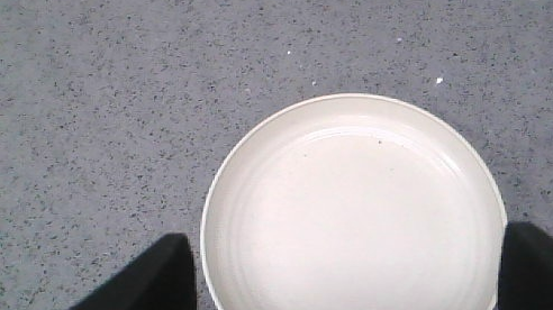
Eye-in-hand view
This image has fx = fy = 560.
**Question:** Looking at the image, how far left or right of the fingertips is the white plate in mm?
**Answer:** 12 right

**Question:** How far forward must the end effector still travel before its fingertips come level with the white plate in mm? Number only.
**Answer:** 225

